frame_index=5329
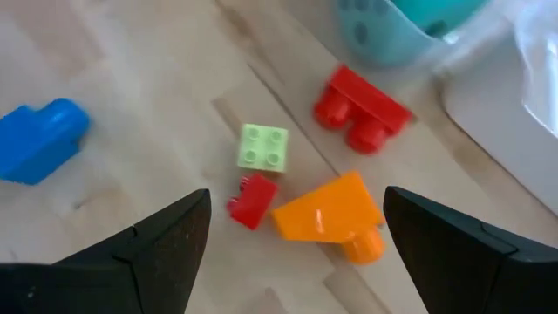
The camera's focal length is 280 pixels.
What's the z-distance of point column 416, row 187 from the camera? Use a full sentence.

The estimated depth of point column 416, row 187 from the camera is 0.220 m.

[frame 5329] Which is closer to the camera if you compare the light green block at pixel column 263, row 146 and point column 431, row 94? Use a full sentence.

Of the light green block at pixel column 263, row 146 and point column 431, row 94, the lower depth value goes to the light green block at pixel column 263, row 146.

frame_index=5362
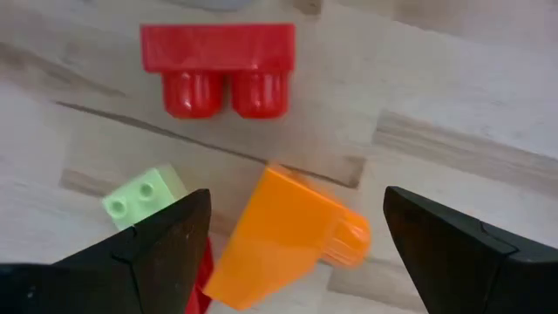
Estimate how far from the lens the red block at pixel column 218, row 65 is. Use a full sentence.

The red block at pixel column 218, row 65 lies at roughly 0.116 m from the camera.

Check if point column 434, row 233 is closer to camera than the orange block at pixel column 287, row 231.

yes

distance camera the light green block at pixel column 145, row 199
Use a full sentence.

By my estimate, the light green block at pixel column 145, row 199 is 0.130 m from the camera.

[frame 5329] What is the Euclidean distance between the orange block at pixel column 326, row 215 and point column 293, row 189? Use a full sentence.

distance from the orange block at pixel column 326, row 215 to point column 293, row 189 is roughly 0.041 m

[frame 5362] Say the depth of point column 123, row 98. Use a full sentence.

The camera sees point column 123, row 98 at a depth of 0.149 m.

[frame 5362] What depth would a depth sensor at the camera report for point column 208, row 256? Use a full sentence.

The camera's distance to point column 208, row 256 comes out to 0.145 m.

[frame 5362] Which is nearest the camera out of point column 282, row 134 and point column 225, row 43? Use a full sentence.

Looking at point column 282, row 134 and point column 225, row 43, the camera sits closer to point column 225, row 43.

